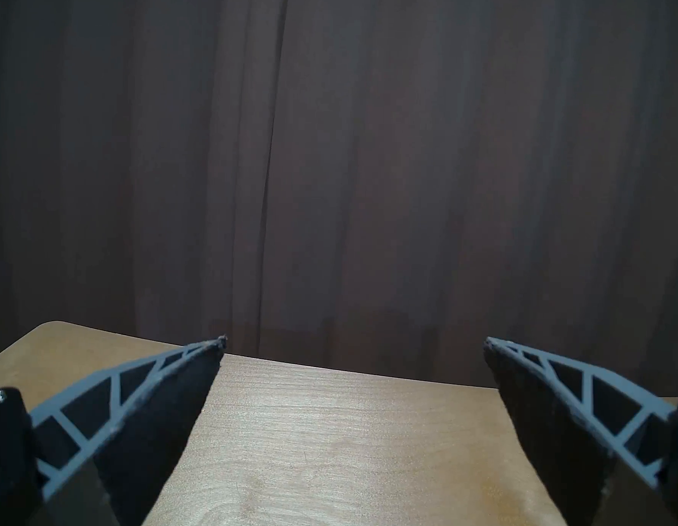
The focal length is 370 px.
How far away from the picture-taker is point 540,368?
8.0cm

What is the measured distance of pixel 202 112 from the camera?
77.5cm

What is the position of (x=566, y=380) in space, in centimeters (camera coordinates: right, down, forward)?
(5.0, 2.6, 7.6)

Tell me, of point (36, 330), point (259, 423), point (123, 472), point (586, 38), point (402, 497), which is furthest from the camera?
point (586, 38)

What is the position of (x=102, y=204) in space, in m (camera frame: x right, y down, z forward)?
(-0.570, -0.135, 0.854)

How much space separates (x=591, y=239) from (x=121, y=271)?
114.7 cm

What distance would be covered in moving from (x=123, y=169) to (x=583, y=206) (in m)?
1.066

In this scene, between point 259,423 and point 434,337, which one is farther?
point 434,337

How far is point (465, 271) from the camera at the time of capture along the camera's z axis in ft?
2.824

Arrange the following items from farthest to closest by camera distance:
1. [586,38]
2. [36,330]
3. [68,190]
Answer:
[68,190], [586,38], [36,330]

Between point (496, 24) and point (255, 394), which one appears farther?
point (496, 24)

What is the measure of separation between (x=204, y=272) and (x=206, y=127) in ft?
1.108

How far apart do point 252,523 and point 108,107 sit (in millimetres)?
891

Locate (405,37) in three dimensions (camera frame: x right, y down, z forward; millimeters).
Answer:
(133, -460, 701)

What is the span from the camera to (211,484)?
0.237m

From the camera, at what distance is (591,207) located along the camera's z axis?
780 mm

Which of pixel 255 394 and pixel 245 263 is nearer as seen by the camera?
pixel 255 394

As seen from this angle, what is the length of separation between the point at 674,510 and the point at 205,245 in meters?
0.913

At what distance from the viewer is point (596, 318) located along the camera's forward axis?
2.856 feet

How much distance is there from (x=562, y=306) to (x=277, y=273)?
70.8cm

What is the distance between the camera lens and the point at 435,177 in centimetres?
79.2

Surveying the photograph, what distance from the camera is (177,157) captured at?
2.654ft

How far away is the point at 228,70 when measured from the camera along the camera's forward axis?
0.744 meters
